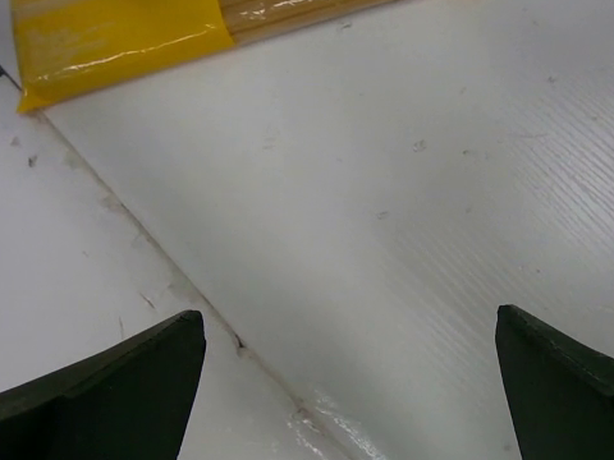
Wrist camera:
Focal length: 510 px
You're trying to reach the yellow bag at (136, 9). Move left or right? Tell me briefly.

Hmm, left.

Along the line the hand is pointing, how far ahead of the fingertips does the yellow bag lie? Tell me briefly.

I'd say 23.2 centimetres.

